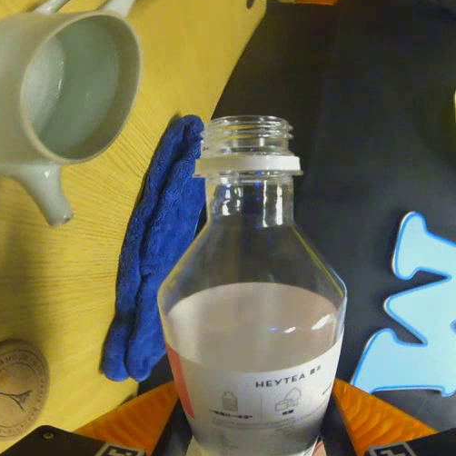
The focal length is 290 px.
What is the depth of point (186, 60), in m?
0.271
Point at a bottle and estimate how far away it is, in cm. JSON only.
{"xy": [250, 290], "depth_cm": 7.8}
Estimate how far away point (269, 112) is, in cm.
47.9
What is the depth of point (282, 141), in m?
0.083
